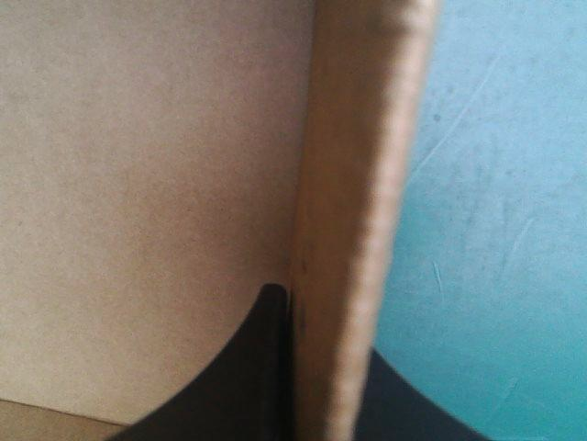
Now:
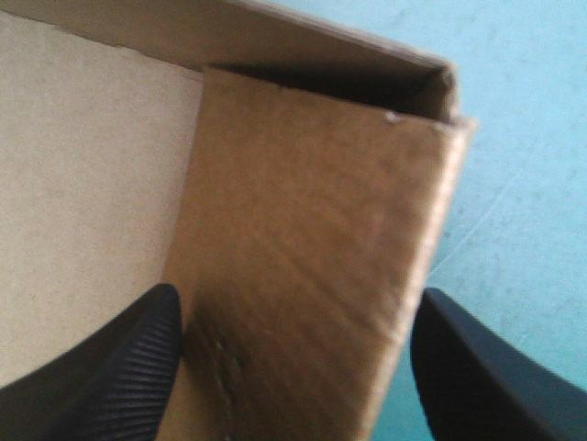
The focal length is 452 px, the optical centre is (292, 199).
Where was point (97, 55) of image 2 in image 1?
out of view
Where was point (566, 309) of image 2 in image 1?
[573, 186]
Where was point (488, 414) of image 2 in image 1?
on the gripper
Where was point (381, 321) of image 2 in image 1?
moved
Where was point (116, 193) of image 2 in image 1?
[81, 109]
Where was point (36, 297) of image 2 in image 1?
[15, 229]
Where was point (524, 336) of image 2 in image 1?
[529, 221]
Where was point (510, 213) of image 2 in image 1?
[504, 86]
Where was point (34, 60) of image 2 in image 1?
out of view
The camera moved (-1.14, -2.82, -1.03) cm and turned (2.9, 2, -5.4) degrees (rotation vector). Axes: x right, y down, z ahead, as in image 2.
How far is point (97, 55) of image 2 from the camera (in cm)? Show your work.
In image 1: out of view, so can't triangulate
Depth by eye: about 16.2 cm
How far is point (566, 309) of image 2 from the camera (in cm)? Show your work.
In image 1: (573, 186)
Lens distortion: small
With the camera's turn undone = (573, 186) rotated by (-2.9, -2, 5.4) degrees = (551, 234)
Parallax in y = 234 - 309 = -75 px
Pixels from centre = 234 - 199 = 35 px
Depth = (focal length * move down - pixels from centre * move ahead) / parallax = (452 * (-2.82) - 35 * (-1.03)) / (-75) = (-1274.64 - (-36.05)) / (-75) = -1238.59 / (-75) = 16.5 cm
